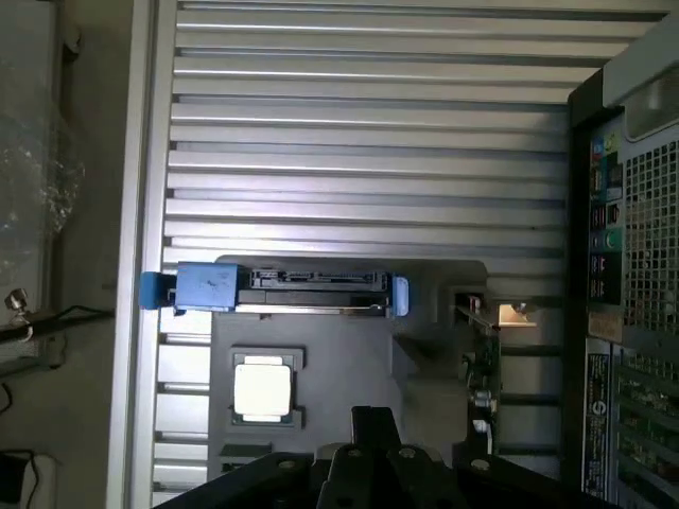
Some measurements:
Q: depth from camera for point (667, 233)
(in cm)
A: Close to 23.5 cm.
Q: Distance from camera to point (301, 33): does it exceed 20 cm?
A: yes
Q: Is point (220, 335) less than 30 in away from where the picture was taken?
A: yes
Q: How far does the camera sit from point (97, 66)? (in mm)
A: I'd say 1211 mm.
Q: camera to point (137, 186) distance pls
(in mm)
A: That's 336 mm.
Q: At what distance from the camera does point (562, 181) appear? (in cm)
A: The depth is 33.1 cm.
